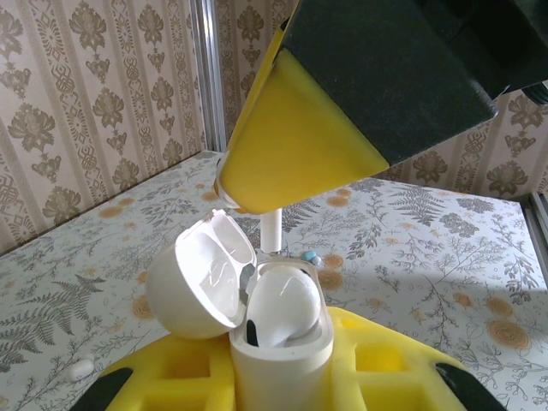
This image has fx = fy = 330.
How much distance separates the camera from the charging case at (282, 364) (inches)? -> 2.3
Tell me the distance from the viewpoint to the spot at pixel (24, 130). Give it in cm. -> 49.8
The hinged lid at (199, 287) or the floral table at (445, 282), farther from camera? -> floral table
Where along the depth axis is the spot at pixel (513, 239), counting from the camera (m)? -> 0.505
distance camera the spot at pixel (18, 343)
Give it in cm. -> 35.1
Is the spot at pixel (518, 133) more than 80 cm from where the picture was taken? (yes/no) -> no
